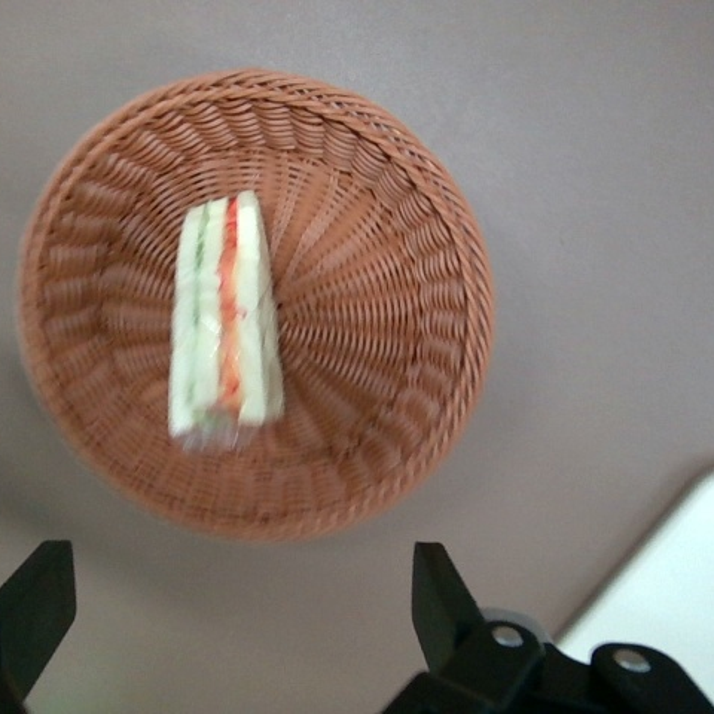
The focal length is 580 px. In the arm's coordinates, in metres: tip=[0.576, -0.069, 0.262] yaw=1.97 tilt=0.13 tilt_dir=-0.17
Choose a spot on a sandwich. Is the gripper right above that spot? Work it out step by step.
Sandwich: pixel (226, 333)
Where the gripper would land: (295, 345)
Offset right in the picture ≈ -0.032 m
Offset up in the picture ≈ 0.028 m
Picture right, in the arm's axes = (cos(yaw), sin(yaw)) = (cos(1.97), sin(1.97)) = (-0.389, 0.921)
Picture up, in the arm's axes = (-sin(yaw), cos(yaw)) = (-0.921, -0.389)
Move = offset right * picture right + offset up * picture up = -0.032 * (-0.389, 0.921) + 0.028 * (-0.921, -0.389) = (-0.013, -0.040) m
New position = tip + move = (0.576, -0.069) + (-0.013, -0.040) = (0.563, -0.109) m
Length of the move = sqrt((-0.013)^2 + (-0.040)^2) = 0.042 m
Lined up (within 0.02 m)? 0.042 >= 0.02, so no
